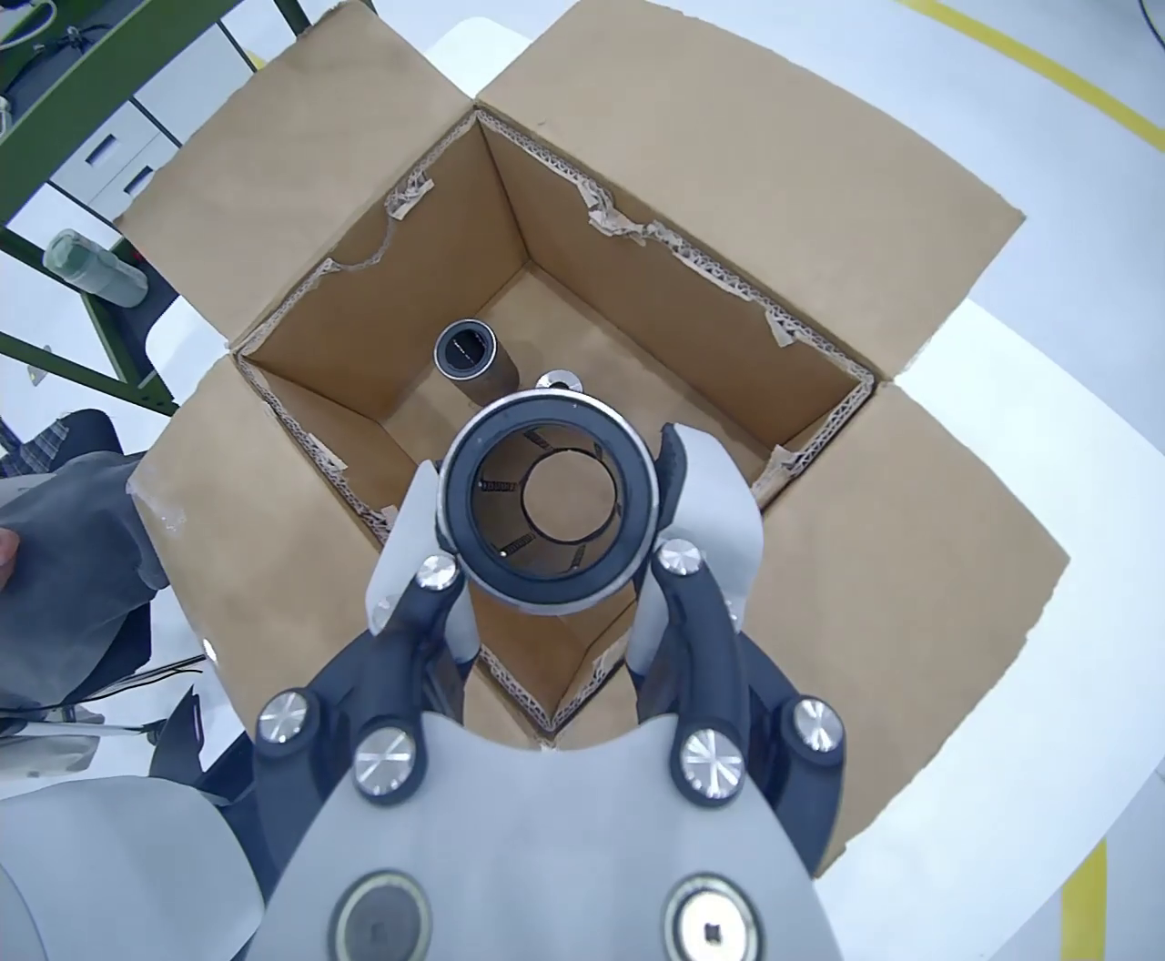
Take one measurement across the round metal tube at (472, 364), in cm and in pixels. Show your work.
Actual size ≈ 4.6 cm
Opposite edges: (450, 379), (501, 346)
Apparent size = √((501 - 450)² + (379 - 346)²) = 61 px
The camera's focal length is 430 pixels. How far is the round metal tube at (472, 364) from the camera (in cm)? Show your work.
Depth = focal length · actual size / apparent size = 430 · 4.6 / 61 = 32.4 cm
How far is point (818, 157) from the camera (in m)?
0.215
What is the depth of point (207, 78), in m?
1.214
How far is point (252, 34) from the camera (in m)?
1.582
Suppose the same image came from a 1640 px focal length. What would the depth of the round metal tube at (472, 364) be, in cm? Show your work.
Depth = focal length · actual size / apparent size = 1640 · 4.6 / 61 = 123.7 cm
